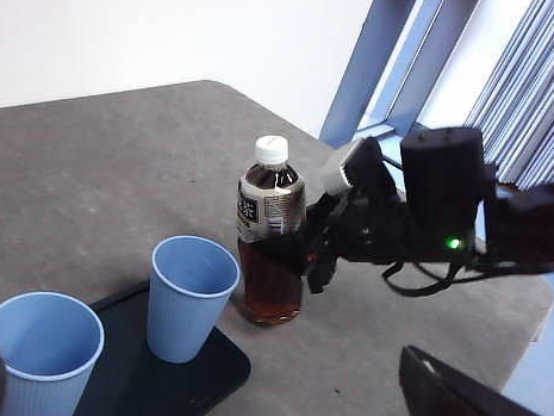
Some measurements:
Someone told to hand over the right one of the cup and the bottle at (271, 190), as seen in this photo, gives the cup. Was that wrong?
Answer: yes
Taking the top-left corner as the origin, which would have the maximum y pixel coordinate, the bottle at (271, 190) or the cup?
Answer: the cup
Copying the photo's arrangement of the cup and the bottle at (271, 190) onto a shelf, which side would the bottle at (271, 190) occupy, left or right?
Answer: right
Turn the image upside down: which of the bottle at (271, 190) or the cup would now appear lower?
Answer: the bottle
